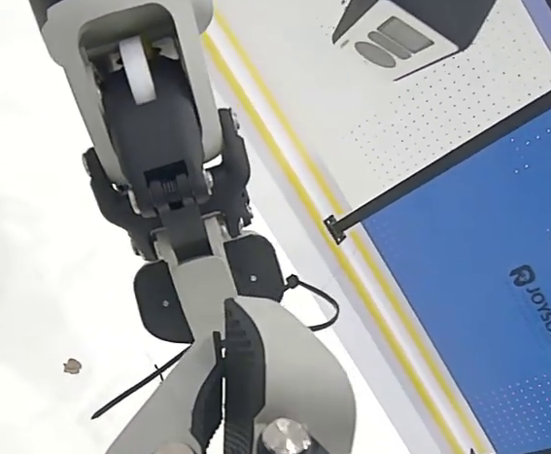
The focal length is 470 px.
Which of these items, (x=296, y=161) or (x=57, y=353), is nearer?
(x=57, y=353)

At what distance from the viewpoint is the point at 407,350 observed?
225.6cm

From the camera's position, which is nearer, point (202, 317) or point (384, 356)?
point (202, 317)

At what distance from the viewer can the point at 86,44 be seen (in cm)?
13.9

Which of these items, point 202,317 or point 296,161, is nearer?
point 202,317

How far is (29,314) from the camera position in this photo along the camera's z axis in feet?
0.977

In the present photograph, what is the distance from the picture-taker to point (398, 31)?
17.2 cm

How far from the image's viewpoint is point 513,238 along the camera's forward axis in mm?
1928

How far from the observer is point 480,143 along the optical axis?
1.865 meters

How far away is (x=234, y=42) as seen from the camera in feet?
7.143

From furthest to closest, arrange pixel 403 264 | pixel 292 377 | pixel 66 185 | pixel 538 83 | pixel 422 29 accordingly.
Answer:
pixel 403 264, pixel 538 83, pixel 66 185, pixel 422 29, pixel 292 377

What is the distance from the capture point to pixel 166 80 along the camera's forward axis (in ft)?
0.479

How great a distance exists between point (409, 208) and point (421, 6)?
76.83 inches

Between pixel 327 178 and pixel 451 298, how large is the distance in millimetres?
765

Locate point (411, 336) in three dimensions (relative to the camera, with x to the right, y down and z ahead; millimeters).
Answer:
(639, 536, 2242)

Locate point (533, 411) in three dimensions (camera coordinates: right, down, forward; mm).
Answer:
(1208, 868, 2162)

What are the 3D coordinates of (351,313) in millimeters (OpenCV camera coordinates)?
(323, 396, 2080)

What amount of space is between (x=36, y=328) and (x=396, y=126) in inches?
72.66

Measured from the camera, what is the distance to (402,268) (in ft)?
7.028

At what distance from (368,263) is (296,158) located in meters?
0.577

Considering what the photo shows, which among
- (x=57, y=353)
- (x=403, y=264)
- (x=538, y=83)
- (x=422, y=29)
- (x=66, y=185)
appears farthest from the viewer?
(x=403, y=264)

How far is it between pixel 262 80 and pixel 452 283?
1.216 meters

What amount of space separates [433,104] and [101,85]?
6.243 ft
